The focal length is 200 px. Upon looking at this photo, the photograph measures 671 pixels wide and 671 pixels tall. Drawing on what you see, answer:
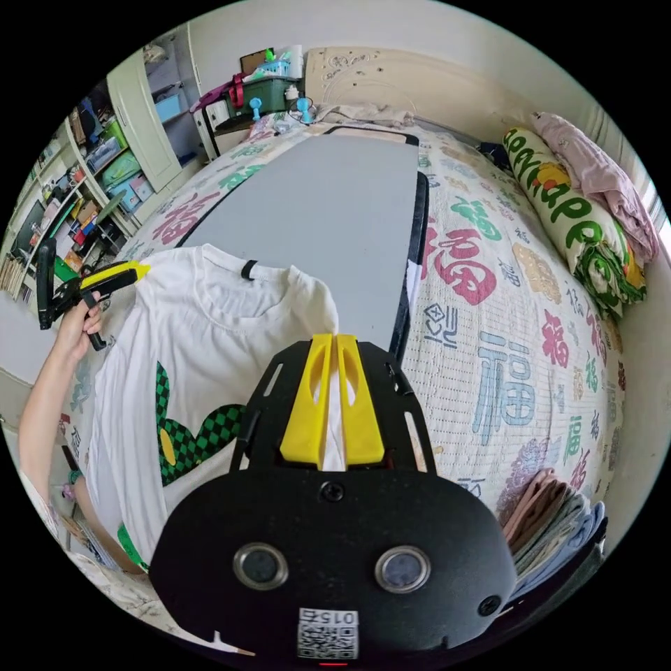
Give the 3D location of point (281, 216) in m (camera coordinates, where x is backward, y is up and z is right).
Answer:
(-0.383, 0.277, -0.112)

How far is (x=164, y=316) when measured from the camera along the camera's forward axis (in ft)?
0.983

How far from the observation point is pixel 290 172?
0.469 metres

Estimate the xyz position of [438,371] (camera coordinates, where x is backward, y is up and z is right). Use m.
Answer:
(-0.272, -0.047, 0.163)

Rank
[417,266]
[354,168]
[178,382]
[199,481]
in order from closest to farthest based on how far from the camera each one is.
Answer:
[199,481], [178,382], [417,266], [354,168]

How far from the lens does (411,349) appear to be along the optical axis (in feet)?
0.934

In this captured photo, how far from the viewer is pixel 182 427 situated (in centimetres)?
23.4

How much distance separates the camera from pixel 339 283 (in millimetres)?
313

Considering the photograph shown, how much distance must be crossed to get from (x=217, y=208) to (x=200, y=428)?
0.550 m

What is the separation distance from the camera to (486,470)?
215mm

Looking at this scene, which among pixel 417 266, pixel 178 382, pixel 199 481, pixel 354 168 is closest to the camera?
pixel 199 481

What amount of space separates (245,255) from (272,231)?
0.079 metres

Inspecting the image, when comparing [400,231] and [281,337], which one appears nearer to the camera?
[281,337]

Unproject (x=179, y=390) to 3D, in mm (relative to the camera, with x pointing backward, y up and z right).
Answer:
(-253, -80, -244)

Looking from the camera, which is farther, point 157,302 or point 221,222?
point 221,222

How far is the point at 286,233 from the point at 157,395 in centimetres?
38.9

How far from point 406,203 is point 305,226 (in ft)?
0.847

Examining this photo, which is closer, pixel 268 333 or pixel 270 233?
pixel 268 333

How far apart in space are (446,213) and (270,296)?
0.487m

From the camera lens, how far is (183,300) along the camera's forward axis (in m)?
0.307

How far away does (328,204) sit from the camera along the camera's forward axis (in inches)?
15.43

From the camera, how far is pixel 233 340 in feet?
0.920

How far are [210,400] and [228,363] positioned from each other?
6.4cm
